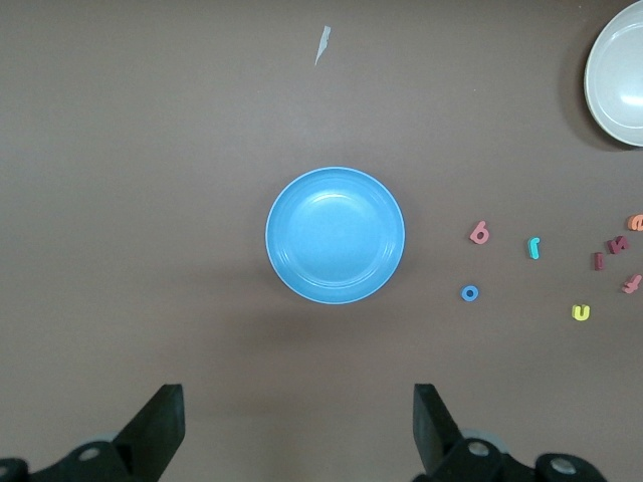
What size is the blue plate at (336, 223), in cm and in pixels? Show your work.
True size ≈ 19.7 cm
Edge pixels: (286, 284), (383, 187)
Size in pixels = √((383 − 286)² + (284 − 187)²) = 137 px
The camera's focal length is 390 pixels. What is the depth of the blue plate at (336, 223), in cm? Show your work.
Distance = focal length × true size ÷ size in pixels = 390 × 19.7 ÷ 137 = 56.1 cm
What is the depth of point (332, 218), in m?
0.567
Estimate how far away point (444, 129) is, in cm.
55.9
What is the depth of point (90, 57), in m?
0.529
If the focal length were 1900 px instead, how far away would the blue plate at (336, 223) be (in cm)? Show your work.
Distance = focal length × true size ÷ size in pixels = 1900 × 19.7 ÷ 137 = 273.2 cm
